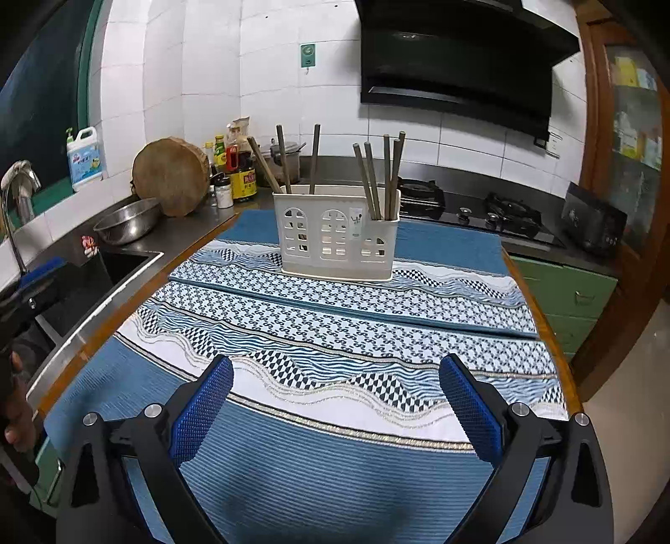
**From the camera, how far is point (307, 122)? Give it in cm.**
Roughly 104.6 centimeters

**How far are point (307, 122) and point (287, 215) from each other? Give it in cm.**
Roughly 93.6 centimeters

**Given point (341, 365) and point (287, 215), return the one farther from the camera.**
Point (287, 215)

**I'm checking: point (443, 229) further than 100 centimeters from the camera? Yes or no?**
No

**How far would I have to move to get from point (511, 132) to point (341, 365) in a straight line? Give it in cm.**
Roughly 127.4 centimeters

